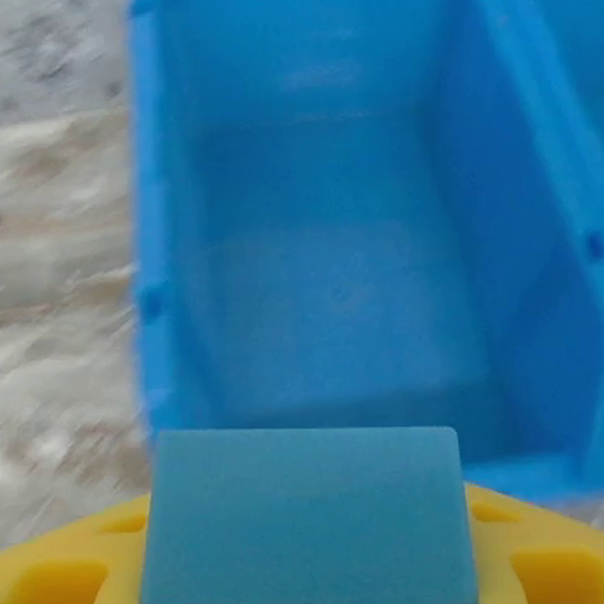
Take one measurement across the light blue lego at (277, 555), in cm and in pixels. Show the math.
True span ≈ 2.9 cm
Opposite edges: (146, 555), (471, 555)
Apparent span = 471 − 146 = 325 px
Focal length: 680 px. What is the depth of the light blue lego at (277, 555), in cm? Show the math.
Distance from the camera = focal length × true span ÷ apparent span = 680 × 2.9 ÷ 325 = 6.1 cm
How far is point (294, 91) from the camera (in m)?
0.36
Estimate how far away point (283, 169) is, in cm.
36.4
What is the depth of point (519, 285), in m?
0.26
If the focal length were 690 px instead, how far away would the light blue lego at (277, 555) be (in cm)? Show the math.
Distance from the camera = focal length × true span ÷ apparent span = 690 × 2.9 ÷ 325 = 6.2 cm
